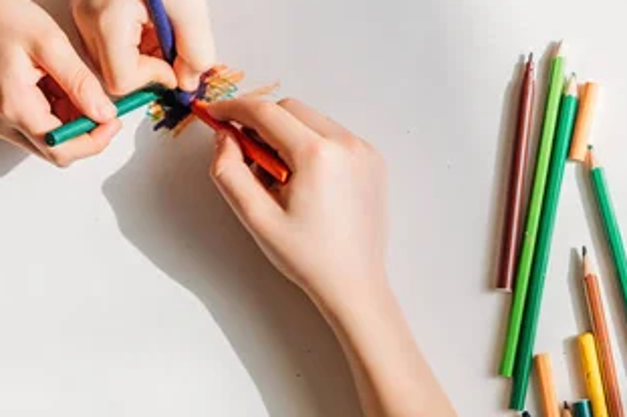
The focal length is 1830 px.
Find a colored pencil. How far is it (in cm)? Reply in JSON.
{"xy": [543, 246], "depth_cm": 94.1}
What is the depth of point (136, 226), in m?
0.950
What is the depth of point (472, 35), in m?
0.956
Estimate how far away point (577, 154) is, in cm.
94.6
